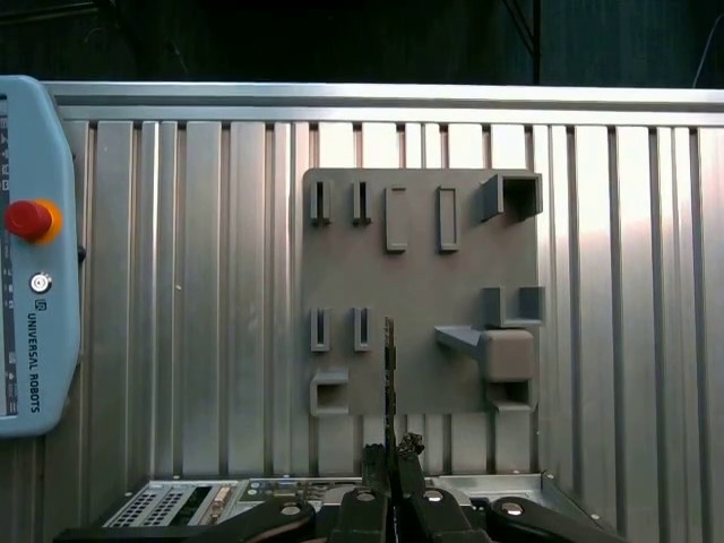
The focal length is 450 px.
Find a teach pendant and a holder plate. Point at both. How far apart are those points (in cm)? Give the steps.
Teach pendant: at (34, 260), depth ≈ 35.5 cm
Holder plate: at (419, 284), depth ≈ 39.6 cm
Gap across the image ≈ 31.3 cm
Depth gap = 39.6 − 35.5 = 4.1 cm
Total distance = √(gap across the image² + depth gap²) = √(31.3² + 4.1²) = 31.6 cm
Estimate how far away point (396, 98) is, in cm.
40.8
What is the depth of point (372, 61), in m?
1.248
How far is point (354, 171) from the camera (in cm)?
39.6
